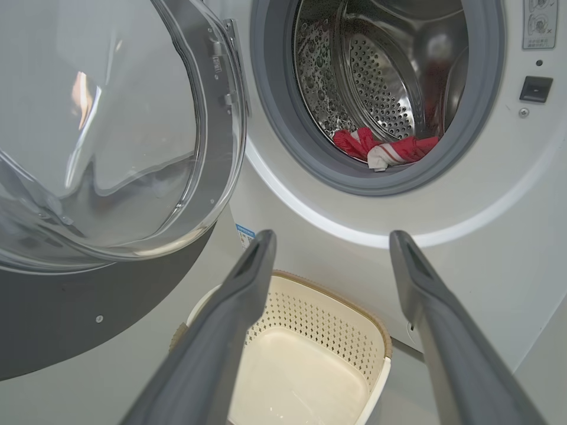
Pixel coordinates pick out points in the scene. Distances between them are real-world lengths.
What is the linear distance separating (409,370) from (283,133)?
0.428 m

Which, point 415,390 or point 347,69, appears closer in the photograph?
point 415,390

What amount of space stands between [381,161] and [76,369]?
62.8cm

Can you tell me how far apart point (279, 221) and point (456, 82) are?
1.351 feet

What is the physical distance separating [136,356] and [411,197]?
21.37 inches

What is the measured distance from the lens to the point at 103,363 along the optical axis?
0.546 m

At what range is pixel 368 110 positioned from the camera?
2.218 feet

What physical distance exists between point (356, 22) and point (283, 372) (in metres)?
0.692

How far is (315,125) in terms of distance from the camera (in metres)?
0.472

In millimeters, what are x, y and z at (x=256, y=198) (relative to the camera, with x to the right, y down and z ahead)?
(-45, -25, 520)

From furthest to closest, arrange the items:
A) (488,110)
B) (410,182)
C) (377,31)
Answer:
(377,31) → (410,182) → (488,110)

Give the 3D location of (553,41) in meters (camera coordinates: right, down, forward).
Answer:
(0.205, -0.132, 0.190)

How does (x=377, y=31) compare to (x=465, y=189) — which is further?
(x=377, y=31)

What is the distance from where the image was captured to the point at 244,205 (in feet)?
1.832

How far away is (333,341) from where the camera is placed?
474 millimetres

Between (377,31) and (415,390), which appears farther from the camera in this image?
(377,31)

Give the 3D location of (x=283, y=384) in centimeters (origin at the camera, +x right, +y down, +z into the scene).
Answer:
(0.1, 27.4, 46.6)

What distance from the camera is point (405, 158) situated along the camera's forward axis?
0.390 meters

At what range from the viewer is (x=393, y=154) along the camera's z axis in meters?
0.397

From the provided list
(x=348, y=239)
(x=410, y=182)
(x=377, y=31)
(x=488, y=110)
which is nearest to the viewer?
(x=488, y=110)

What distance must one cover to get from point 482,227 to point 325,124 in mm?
295

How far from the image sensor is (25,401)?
1.648 ft

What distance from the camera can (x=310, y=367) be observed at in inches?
18.92
